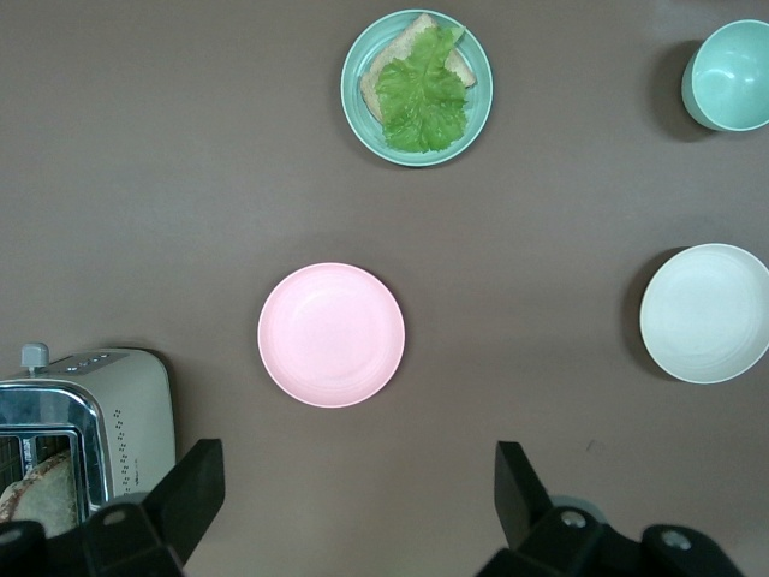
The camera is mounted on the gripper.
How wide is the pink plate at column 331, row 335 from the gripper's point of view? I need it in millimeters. 202 mm
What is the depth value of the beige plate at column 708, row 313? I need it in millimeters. 662 mm
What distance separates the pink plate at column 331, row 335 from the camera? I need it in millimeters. 655 mm
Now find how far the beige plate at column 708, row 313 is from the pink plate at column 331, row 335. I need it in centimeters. 54.0 cm
